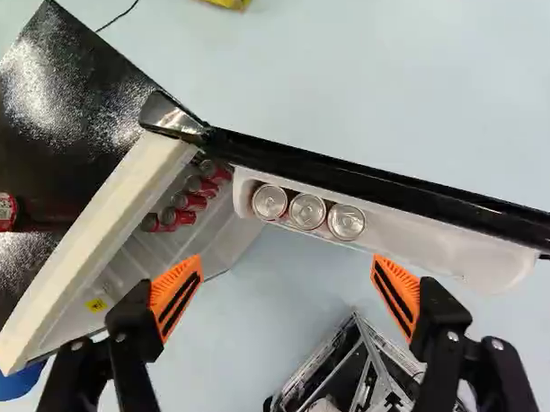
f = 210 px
Question: Is the end can near (347, 222) or the spot at pixel (394, 44) the nearer one?
Answer: The end can near (347, 222)

Question: Measure how far the spot at pixel (225, 377) and the end can near (347, 222) are from each other. [millimeters]
Answer: 1102 mm

Question: Farther one, the spot at pixel (225, 377) or the spot at pixel (164, 21)?
Answer: The spot at pixel (164, 21)

Question: Estimate depth: the spot at pixel (281, 384). [millimeters]
Answer: 951 mm

Question: quick q: the spot at pixel (403, 343) under 400 mm from the cam?
Answer: No

